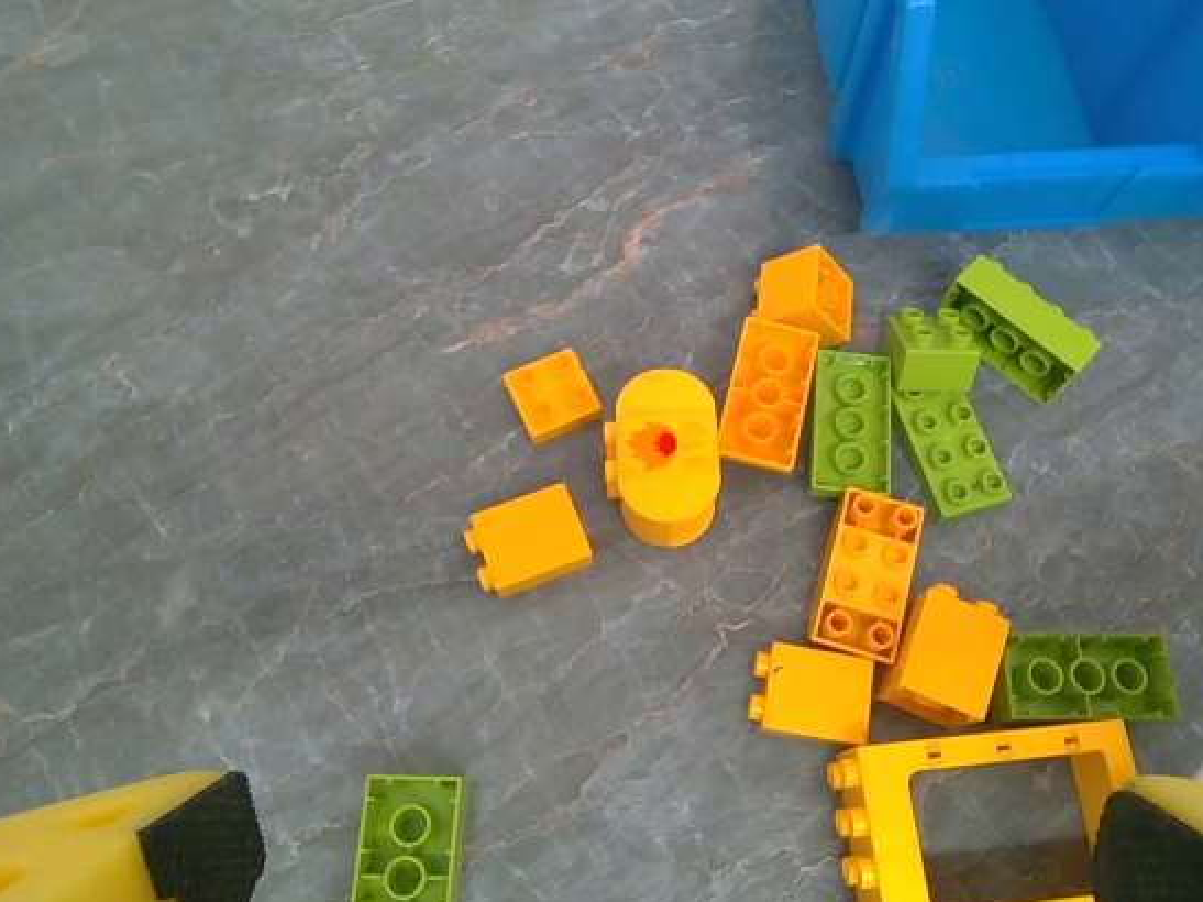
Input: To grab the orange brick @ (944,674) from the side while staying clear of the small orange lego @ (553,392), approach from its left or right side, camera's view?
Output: right
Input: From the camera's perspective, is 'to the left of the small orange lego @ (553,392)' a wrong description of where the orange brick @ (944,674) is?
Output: yes
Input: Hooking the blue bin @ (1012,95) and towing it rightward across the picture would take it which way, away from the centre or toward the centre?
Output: away from the centre
